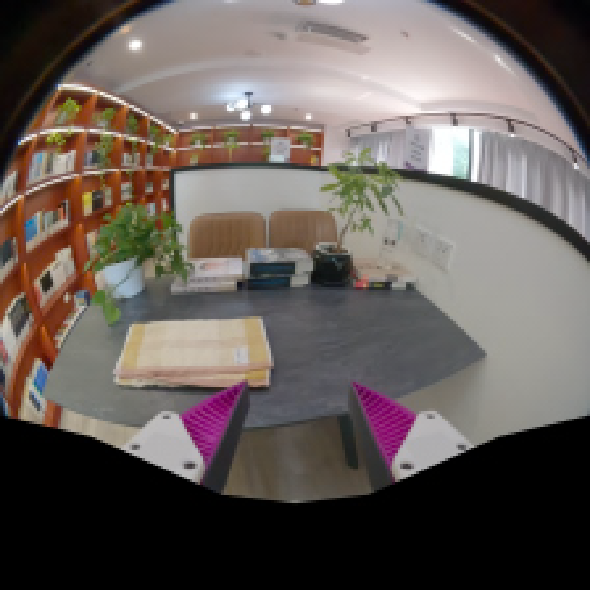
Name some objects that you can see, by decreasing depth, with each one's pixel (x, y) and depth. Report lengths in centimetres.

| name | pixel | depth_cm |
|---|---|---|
| potted plant | [233, 135] | 380.5 |
| brown leather chair | [304, 230] | 132.4 |
| brown leather chair | [217, 235] | 112.8 |
| white wall socket | [422, 241] | 74.4 |
| black plant pot | [330, 269] | 74.4 |
| book | [285, 280] | 73.9 |
| book | [204, 269] | 71.1 |
| book | [259, 262] | 69.9 |
| white wall socket | [443, 248] | 64.7 |
| white plant pot | [135, 285] | 62.0 |
| potted plant | [133, 235] | 51.5 |
| folded beige cloth | [204, 351] | 43.6 |

